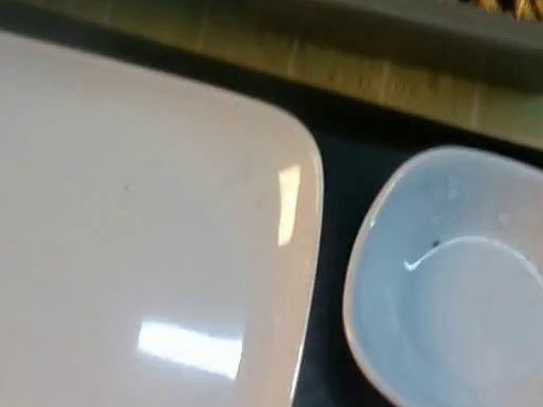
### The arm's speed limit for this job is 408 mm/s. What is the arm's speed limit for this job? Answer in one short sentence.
The arm's speed limit is 408 mm/s.

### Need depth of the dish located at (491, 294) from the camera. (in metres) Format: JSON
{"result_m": 0.449}

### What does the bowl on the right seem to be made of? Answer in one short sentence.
It seems to be made of glossy ceramic or hard plastic.

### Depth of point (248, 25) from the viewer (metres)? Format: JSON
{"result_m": 0.489}

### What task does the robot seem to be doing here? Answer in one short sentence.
It seems to be handling or arranging tableware.

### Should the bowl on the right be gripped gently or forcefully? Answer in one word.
Gently

